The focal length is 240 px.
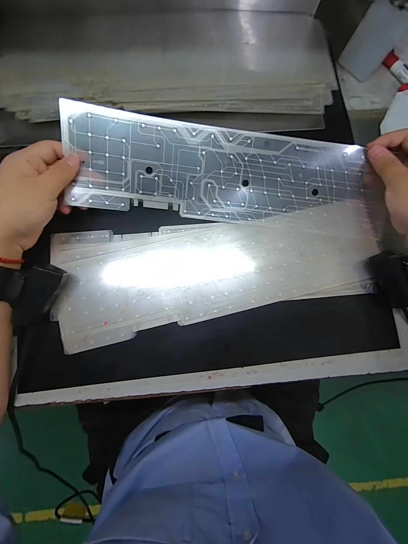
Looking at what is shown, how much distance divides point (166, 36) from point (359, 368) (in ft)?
1.758

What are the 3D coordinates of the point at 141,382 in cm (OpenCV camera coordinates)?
(-7.6, 13.4, 29.0)

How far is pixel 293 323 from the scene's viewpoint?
12.55 inches

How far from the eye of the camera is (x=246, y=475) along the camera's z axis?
304 mm

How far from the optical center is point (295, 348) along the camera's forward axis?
1.020 ft

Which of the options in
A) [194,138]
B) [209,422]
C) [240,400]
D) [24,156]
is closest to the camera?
[24,156]

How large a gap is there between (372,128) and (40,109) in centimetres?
47.5

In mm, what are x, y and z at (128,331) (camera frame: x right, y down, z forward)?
(-93, 73, 294)

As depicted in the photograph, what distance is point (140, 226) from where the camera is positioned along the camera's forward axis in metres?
0.318

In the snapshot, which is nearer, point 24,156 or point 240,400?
point 24,156

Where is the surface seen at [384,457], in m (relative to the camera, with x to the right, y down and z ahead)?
(0.797, 0.820, 1.060)

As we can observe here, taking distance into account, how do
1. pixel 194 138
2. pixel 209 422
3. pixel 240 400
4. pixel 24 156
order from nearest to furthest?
1. pixel 24 156
2. pixel 194 138
3. pixel 209 422
4. pixel 240 400

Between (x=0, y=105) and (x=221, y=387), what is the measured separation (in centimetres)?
46.2

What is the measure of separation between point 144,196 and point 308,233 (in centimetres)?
22.4

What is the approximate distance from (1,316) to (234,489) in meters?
0.330

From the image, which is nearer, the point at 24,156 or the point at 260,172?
the point at 24,156

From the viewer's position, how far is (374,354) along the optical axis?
312 mm

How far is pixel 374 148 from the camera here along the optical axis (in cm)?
29.0

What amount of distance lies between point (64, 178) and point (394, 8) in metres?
0.461

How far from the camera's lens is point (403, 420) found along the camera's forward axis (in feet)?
3.315

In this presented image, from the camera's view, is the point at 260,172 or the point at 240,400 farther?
the point at 240,400

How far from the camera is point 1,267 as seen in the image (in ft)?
0.796

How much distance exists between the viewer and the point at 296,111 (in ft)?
1.104
